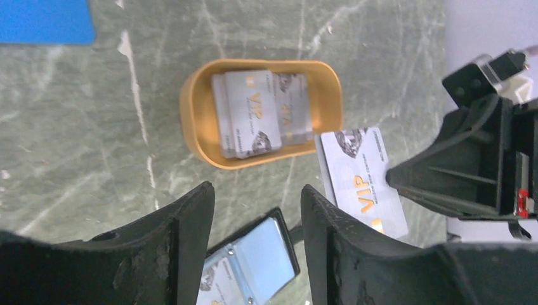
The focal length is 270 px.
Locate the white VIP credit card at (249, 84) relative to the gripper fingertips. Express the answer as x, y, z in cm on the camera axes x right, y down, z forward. (-1.3, -9.0, 13.4)
